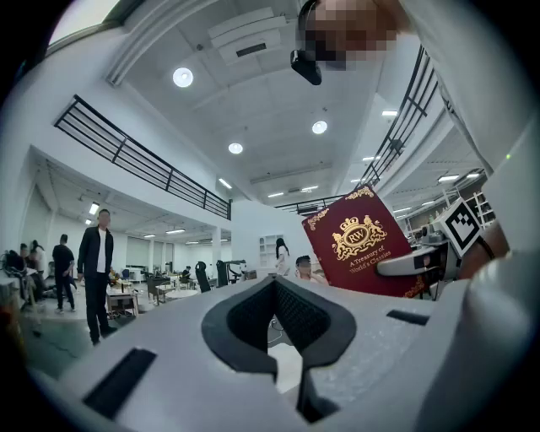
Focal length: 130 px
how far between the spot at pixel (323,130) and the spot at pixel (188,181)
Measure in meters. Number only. 4.89
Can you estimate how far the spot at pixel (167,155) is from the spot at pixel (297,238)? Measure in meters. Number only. 5.00
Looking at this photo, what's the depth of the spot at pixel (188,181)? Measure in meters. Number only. 3.73
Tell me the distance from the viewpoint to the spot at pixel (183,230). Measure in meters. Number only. 4.46
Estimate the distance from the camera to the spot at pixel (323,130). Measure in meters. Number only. 3.74
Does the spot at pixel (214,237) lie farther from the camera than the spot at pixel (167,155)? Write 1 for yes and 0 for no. 1
